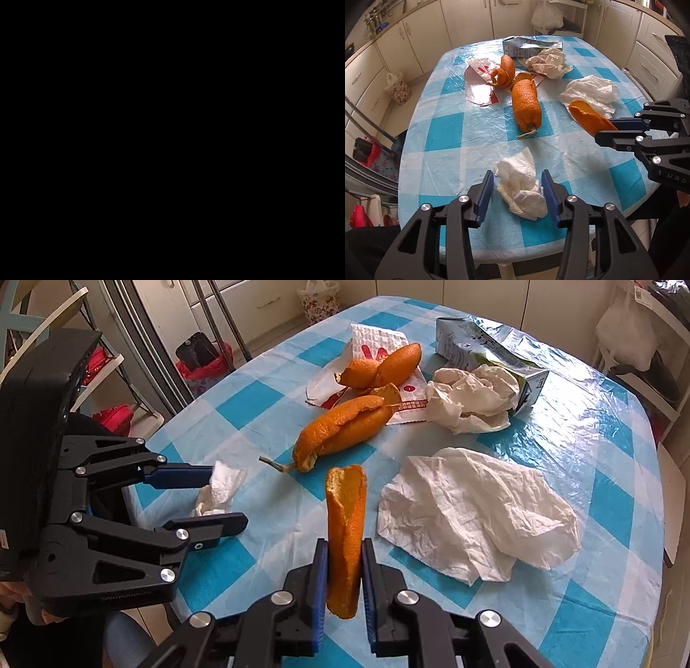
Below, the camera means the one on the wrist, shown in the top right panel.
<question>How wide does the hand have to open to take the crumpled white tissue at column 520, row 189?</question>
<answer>35 mm</answer>
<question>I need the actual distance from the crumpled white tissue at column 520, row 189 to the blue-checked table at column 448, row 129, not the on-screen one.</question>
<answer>123 mm</answer>
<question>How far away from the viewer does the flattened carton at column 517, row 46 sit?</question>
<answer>221 mm</answer>
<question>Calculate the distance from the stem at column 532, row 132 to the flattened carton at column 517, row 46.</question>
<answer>203 mm</answer>
